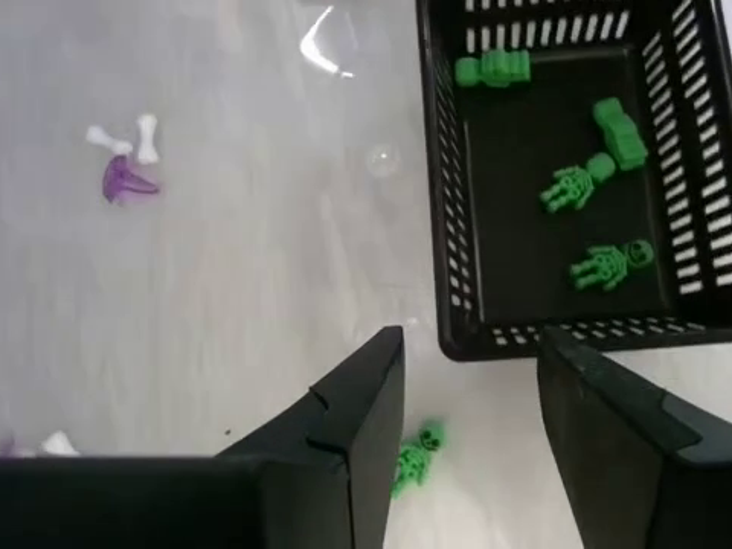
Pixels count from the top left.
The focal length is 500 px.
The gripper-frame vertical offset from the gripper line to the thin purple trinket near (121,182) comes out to 0.4 inches up.
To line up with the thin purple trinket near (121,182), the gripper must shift left.
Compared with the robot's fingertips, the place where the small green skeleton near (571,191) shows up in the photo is higher.
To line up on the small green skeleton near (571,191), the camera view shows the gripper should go up.
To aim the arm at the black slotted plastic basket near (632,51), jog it 3.2 inches right and 2.8 inches up.
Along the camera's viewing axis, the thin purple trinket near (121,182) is 9.5 inches out.
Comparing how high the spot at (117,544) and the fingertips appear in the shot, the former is lower.
